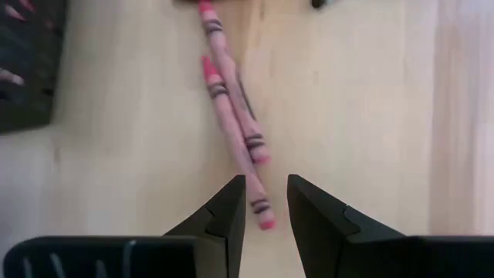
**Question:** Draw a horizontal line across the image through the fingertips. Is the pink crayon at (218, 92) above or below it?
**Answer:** above

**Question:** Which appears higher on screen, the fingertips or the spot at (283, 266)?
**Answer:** the fingertips

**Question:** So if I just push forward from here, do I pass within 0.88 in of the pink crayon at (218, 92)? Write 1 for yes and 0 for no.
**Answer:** 0

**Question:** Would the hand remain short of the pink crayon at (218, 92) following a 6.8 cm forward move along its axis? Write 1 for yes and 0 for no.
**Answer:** 0

